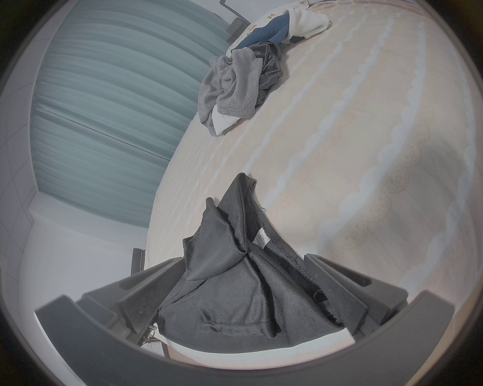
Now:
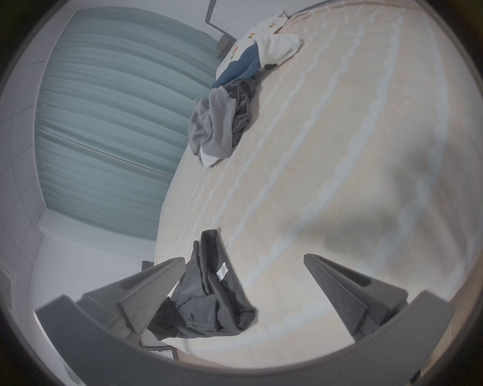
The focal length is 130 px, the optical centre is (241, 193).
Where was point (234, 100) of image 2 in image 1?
[260, 60]
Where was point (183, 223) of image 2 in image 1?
[182, 202]
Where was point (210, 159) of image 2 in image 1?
[226, 120]
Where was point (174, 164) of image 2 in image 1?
[172, 147]
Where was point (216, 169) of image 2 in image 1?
[230, 135]
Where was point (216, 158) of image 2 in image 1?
[234, 119]
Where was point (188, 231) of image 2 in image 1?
[189, 209]
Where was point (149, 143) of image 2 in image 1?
[149, 123]
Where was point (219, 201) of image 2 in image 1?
[239, 166]
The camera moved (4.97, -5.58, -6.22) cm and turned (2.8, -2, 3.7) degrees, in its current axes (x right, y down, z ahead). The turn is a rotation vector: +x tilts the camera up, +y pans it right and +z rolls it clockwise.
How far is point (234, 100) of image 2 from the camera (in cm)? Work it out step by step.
In image 1: (260, 60)
Lens distortion: too large to triangulate
Depth ≈ 28.1 cm
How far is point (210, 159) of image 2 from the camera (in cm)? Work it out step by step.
In image 1: (226, 120)
Lens distortion: too large to triangulate
Depth ≈ 34.3 cm
